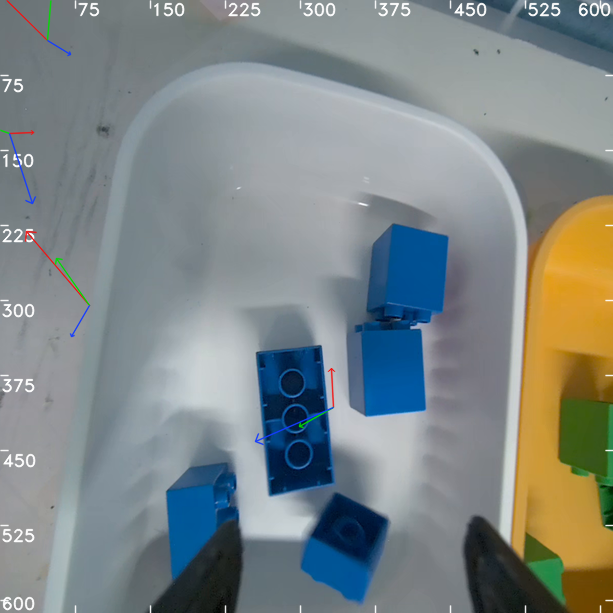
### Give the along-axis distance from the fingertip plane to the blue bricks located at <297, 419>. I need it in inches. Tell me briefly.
2.8 inches more.

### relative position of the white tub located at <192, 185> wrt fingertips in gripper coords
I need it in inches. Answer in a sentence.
It's 2.9 inches left, 2.8 inches up and 4.3 inches forward.

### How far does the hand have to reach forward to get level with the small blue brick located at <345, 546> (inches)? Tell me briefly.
Approx. 1.6 inches.

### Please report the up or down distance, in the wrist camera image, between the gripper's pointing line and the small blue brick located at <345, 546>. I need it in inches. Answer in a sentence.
Nudge it 2.8 inches down.

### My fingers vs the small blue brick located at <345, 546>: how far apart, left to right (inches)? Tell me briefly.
Should be 0.1 inches left.

